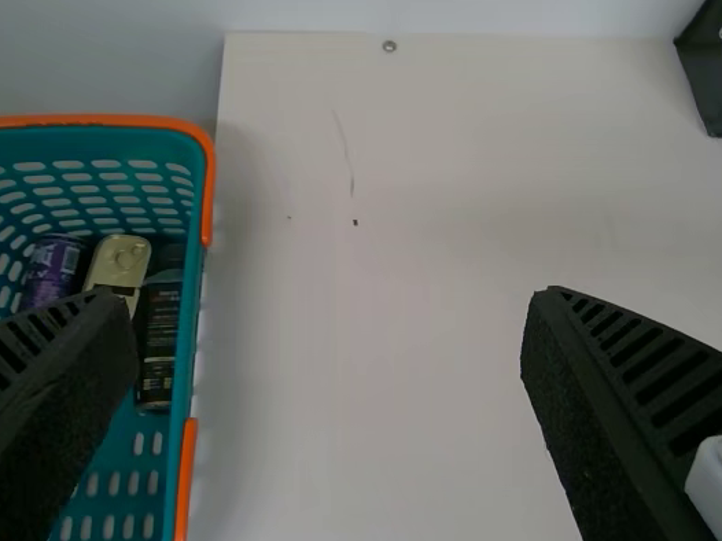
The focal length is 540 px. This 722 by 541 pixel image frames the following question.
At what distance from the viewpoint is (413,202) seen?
0.48 meters

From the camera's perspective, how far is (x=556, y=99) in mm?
534

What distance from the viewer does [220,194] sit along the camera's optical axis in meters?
0.48

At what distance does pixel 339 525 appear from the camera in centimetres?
38.0

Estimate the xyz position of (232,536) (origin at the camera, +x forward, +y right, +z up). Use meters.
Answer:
(0.375, -0.089, -0.184)

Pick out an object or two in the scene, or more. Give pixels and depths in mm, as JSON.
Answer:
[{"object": "purple can", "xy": [54, 269], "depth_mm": 531}]

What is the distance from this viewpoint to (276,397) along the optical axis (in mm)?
413

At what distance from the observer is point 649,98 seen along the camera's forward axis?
1.768 feet

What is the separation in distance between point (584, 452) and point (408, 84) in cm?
50.0

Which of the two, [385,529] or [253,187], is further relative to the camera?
[253,187]

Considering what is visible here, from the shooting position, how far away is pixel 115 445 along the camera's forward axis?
0.53m

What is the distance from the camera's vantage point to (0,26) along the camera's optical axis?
1.759 feet

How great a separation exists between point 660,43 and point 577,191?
0.752ft

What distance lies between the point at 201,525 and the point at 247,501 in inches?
1.36

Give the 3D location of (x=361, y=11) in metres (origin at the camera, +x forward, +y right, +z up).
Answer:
(0.533, 0.001, 0.262)

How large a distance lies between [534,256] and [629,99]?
0.22 metres

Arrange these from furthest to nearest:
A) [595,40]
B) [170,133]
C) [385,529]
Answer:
[595,40] > [170,133] > [385,529]

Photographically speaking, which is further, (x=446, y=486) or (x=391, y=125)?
(x=391, y=125)
